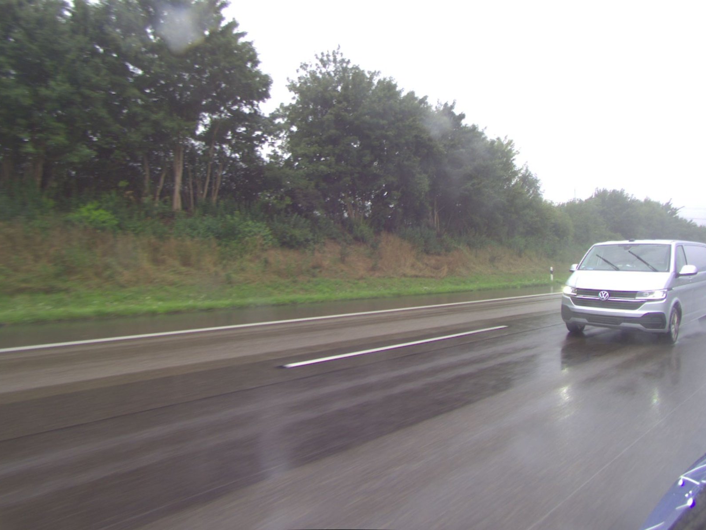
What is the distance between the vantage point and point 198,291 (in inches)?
628

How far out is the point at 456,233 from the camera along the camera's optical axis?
32.2 m

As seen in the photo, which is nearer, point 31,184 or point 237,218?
point 31,184

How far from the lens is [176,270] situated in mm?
16472

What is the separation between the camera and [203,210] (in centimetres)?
2133

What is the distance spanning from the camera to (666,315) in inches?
310

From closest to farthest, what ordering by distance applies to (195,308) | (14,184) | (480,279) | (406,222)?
(195,308), (14,184), (480,279), (406,222)

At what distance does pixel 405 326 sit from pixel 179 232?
11.7m

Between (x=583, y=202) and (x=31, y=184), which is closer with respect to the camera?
(x=31, y=184)

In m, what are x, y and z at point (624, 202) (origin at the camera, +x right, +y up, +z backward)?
(34.87, 7.68, -57.05)

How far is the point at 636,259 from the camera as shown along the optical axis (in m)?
9.94

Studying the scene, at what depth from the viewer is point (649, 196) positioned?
2642 inches

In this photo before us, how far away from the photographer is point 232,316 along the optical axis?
17232 millimetres

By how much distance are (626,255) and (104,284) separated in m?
15.0

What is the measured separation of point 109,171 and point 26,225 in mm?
5122

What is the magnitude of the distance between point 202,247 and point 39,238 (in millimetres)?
5596

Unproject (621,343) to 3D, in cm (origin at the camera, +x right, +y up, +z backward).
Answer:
(476, -134, -790)

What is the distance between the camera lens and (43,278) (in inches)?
525

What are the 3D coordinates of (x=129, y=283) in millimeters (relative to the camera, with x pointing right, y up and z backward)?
(-7701, -623, -14935)

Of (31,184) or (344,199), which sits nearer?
(31,184)

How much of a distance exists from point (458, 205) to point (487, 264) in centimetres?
736

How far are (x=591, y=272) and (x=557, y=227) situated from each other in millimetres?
39033

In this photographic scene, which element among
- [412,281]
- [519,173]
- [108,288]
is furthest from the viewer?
[519,173]
